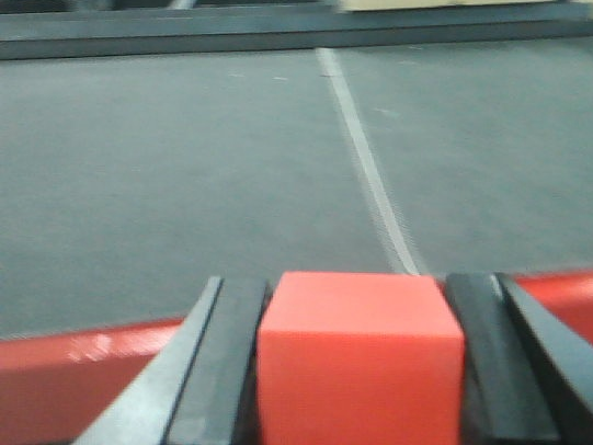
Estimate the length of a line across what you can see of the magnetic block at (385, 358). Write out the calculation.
Physical size ≈ 3.3 cm
Edges: (258, 358), (464, 358)
Size in pixels = 464 - 258 = 206 px
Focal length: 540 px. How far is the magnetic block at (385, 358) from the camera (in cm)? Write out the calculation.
Distance = focal length * physical size / size in pixels = 540 * 3.3 / 206 = 8.7 cm
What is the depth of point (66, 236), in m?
0.610
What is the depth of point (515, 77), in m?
1.105
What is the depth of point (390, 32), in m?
1.324
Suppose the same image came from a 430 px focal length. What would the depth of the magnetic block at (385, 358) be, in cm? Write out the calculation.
Distance = focal length * physical size / size in pixels = 430 * 3.3 / 206 = 6.9 cm
